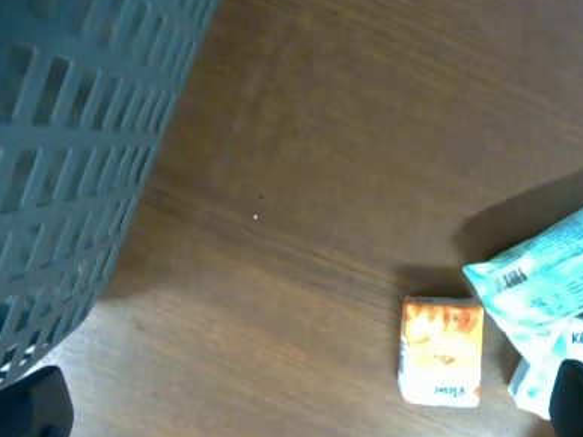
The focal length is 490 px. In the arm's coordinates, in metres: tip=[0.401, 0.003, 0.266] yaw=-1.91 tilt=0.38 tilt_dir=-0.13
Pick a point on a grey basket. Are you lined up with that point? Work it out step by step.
Grey basket: at (14, 50)
Where the gripper would land: (346, 233)
Offset right in the image ≈ -0.111 m
Offset up in the image ≈ 0.085 m
Image right, in the arm's axes = (cos(yaw), sin(yaw)) = (cos(-1.91), sin(-1.91)) = (-0.333, -0.943)
Image up, in the arm's axes = (-sin(yaw), cos(yaw)) = (0.943, -0.333)
Move = offset right × image right + offset up × image up = -0.111 × (-0.333, -0.943) + 0.085 × (0.943, -0.333) = (0.117, 0.076) m
New position = tip + move = (0.401, 0.003) + (0.117, 0.076) = (0.518, 0.079) m
Distance to move = √(0.117² + 0.076²) = 0.140 m
Lined up (within 0.02 m)? 0.140 ≥ 0.02, so no
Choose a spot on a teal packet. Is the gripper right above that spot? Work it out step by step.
Teal packet: at (582, 267)
Where the gripper would land: (346, 233)
Offset right in the image ≈ 0.155 m
Offset up in the image ≈ -0.015 m
Image right, in the arm's axes = (cos(yaw), sin(yaw)) = (cos(-1.91), sin(-1.91)) = (-0.333, -0.943)
Image up, in the arm's axes = (-sin(yaw), cos(yaw)) = (0.943, -0.333)
Move = offset right × image right + offset up × image up = 0.155 × (-0.333, -0.943) + (-0.015) × (0.943, -0.333) = (-0.066, -0.141) m
New position = tip + move = (0.401, 0.003) + (-0.066, -0.141) = (0.335, -0.138) m
Distance to move = √((-0.066)² + (-0.141)²) = 0.156 m
Lined up (within 0.02 m)? 0.156 ≥ 0.02, so no
